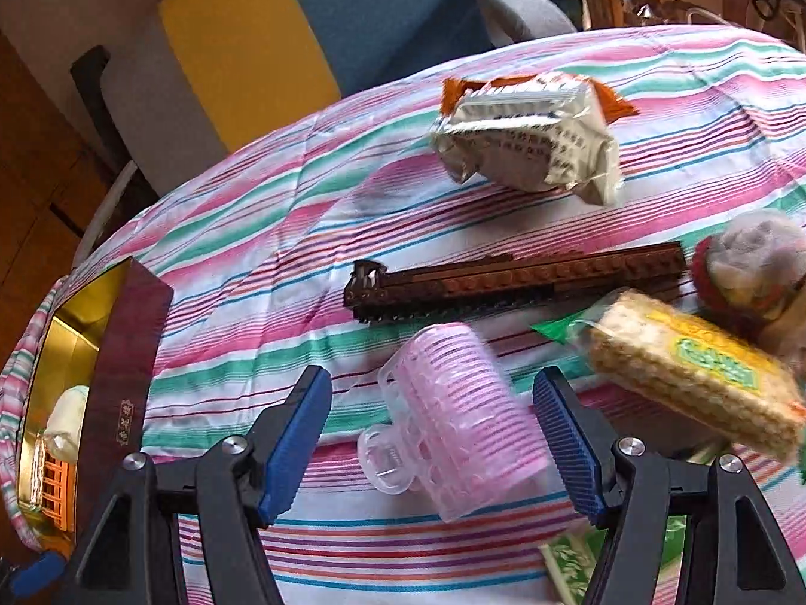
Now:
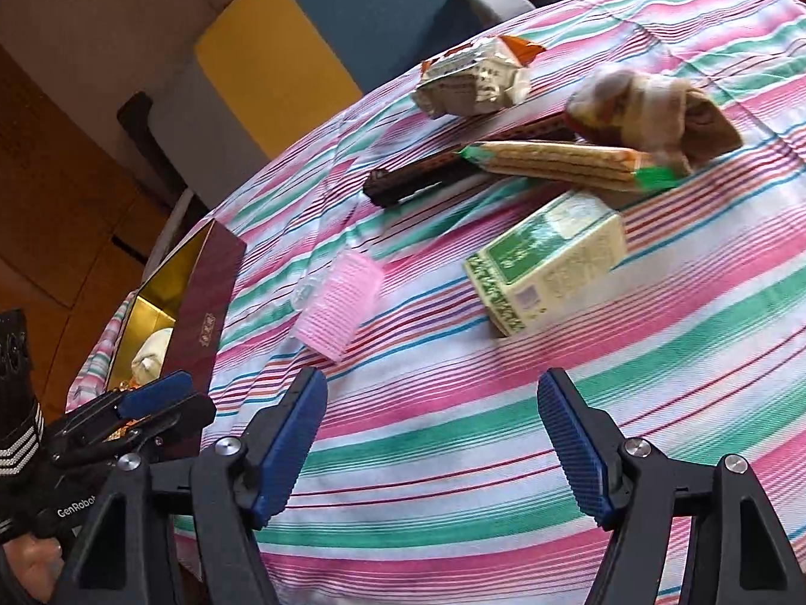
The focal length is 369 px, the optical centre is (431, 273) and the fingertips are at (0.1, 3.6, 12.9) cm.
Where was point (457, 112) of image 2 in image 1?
[498, 178]
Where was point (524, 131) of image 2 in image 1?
[616, 263]
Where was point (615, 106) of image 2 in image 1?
[781, 295]
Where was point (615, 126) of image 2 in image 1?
[767, 318]
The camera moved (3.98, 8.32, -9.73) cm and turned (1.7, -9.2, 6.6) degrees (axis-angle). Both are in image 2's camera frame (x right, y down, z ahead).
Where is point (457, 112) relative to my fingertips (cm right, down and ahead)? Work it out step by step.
In image 1: (498, 178)
Lens distortion: small
With the camera's turn undone = (498, 178) rotated by (-1.7, 9.2, -6.6) degrees = (549, 175)
Shift in x = 549 − 457 = 92 px
Pixels from centre = 549 − 431 = 118 px
Depth = (focal length × move right − pixels from centre × move ahead) / shift = (369 × 3.98 − 118 × (-9.73)) / 92 = (1468.62 − (-1148.14)) / 92 = 2616.76 / 92 = 28.4 cm
Right of the camera ≈ 2.2 cm
Down from the camera ≈ -13.4 cm
Offset = (right, down, depth) − fingertips = (2.2, -13.4, 28.4) − (0.1, 3.6, 12.9) = (2.1, -17.0, 15.5) cm
If I closed now, would that point be between the fingertips? no
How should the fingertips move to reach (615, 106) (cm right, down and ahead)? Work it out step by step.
In image 1: (781, 295)
Lens distortion: too large to triangulate
Depth ≈ 16.2 cm
Right of the camera ≈ 9.7 cm
Down from the camera ≈ -8.8 cm
Offset = (right, down, depth) − fingertips = (9.7, -8.8, 16.2) − (0.1, 3.6, 12.9) = (9.6, -12.4, 3.3) cm
If I closed now, would that point be between the fingertips? no
